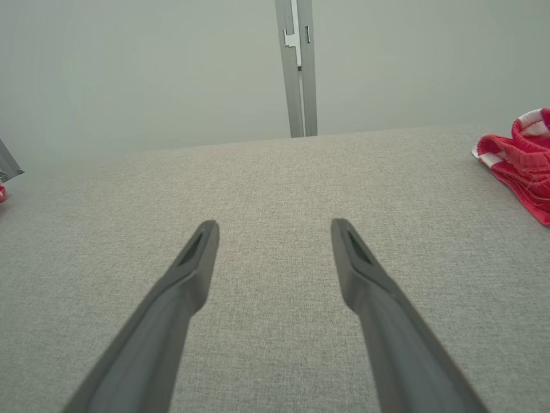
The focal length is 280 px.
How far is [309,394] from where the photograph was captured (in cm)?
16.9

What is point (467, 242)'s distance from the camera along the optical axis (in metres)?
0.235

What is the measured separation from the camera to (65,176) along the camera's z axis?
467 mm

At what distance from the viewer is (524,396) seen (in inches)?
5.99

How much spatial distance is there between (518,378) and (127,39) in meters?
0.903

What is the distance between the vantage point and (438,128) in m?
0.432

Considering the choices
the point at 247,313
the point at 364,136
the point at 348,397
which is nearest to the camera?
the point at 348,397

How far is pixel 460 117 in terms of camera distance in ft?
2.377

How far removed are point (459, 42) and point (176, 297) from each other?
2.654ft

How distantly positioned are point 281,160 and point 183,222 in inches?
6.50

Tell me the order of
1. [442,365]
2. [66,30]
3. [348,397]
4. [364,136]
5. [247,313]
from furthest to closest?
[66,30] > [364,136] > [247,313] > [348,397] > [442,365]

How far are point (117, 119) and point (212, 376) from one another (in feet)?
2.784

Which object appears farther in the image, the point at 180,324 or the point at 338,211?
the point at 338,211

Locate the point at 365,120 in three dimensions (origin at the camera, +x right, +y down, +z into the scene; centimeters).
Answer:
(24.1, -22.6, 75.4)

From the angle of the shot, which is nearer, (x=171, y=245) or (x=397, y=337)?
(x=397, y=337)

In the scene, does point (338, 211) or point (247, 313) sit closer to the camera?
point (247, 313)

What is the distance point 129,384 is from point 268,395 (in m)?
0.143

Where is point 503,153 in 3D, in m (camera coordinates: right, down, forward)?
(0.239, -0.055, 0.297)

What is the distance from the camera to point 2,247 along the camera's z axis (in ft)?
1.048

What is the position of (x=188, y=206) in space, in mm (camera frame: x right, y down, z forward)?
(-101, 0, 326)

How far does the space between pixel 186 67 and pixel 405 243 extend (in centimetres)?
70.1

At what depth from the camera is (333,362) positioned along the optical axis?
0.179m

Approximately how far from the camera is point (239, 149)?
1.520 feet
